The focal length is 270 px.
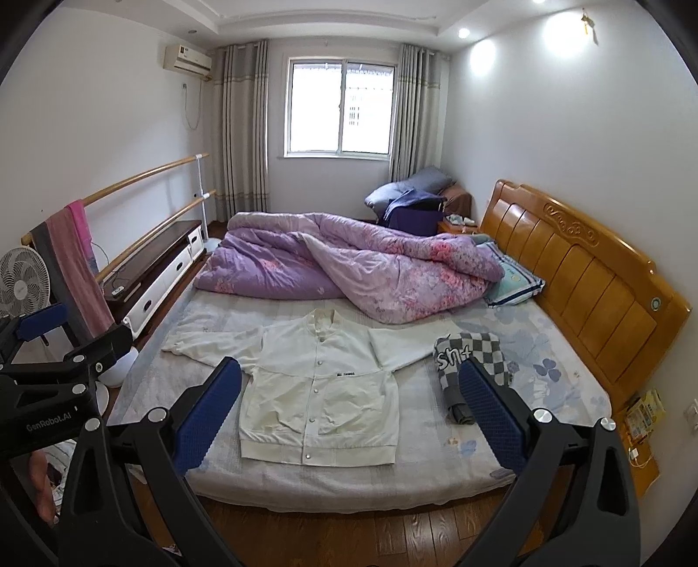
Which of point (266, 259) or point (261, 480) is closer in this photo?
point (261, 480)

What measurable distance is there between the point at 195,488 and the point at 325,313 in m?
0.914

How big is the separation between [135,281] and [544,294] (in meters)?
2.722

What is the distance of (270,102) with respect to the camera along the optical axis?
2.752 metres

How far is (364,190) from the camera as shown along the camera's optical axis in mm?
3451

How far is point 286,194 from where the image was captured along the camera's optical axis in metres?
3.421

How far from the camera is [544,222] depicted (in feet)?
4.402

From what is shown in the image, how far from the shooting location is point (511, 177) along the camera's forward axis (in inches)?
70.30

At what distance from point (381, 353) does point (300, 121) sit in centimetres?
326.1

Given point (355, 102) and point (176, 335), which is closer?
point (176, 335)

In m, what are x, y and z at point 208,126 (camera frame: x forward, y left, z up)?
(2.724, 1.835, 2.075)

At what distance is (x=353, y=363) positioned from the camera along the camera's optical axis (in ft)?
3.235

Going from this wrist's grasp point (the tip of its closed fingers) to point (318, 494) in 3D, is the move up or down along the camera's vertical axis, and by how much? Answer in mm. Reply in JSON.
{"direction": "down", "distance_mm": 549}

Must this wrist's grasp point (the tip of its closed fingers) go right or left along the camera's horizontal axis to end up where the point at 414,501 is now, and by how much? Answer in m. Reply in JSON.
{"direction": "right", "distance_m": 0.205}

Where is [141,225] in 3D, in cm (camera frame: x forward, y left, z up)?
(188.7, 190.4, 54.6)

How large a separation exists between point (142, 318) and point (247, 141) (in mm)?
2507

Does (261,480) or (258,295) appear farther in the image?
(258,295)

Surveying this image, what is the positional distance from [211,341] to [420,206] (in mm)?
2241

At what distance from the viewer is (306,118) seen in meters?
3.036

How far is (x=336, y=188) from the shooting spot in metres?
3.426

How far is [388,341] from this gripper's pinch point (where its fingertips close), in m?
0.998

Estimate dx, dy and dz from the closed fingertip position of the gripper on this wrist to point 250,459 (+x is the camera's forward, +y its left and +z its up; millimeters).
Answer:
(499, 288, -472)

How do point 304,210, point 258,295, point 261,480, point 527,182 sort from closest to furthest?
point 261,480
point 258,295
point 527,182
point 304,210

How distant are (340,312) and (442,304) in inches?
19.08

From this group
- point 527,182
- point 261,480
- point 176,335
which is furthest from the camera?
point 527,182

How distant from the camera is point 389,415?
80.4 cm

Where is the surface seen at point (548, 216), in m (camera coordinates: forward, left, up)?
(1.302, -1.244, 0.425)
